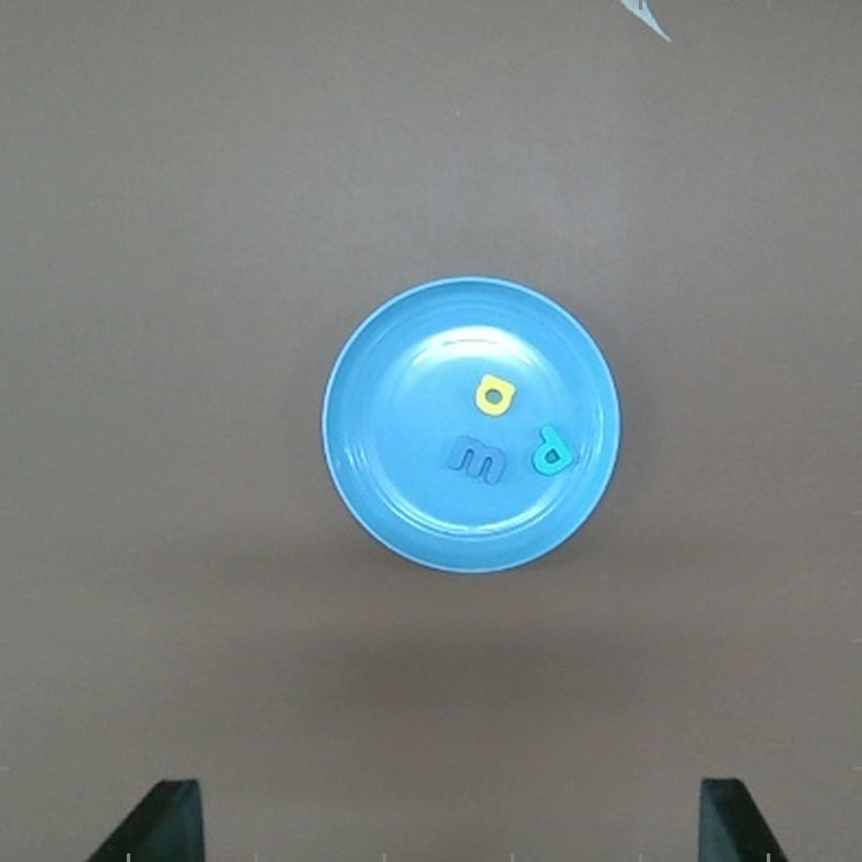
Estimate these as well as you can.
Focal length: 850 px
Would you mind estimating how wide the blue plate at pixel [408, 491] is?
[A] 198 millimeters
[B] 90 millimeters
A
